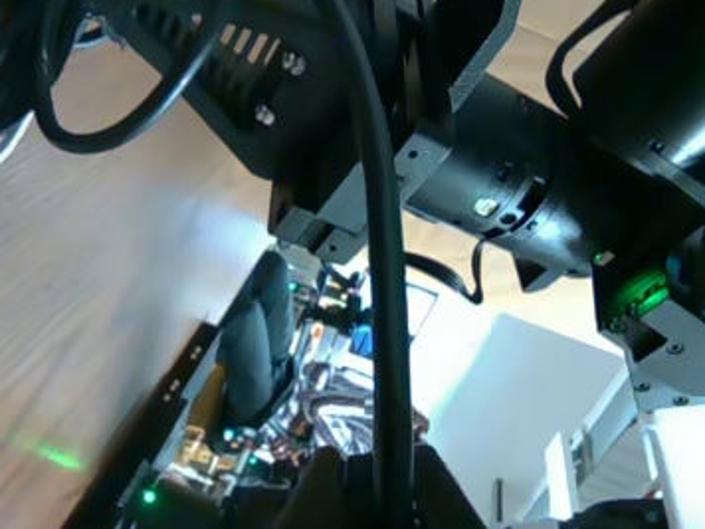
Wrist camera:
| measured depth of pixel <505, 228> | 8.7 inches |
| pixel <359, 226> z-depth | 7.7 inches |
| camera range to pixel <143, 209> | 14.1 inches |
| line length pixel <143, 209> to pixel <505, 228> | 8.6 inches |
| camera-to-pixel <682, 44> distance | 7.4 inches |
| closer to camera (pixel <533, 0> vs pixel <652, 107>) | pixel <652, 107> |
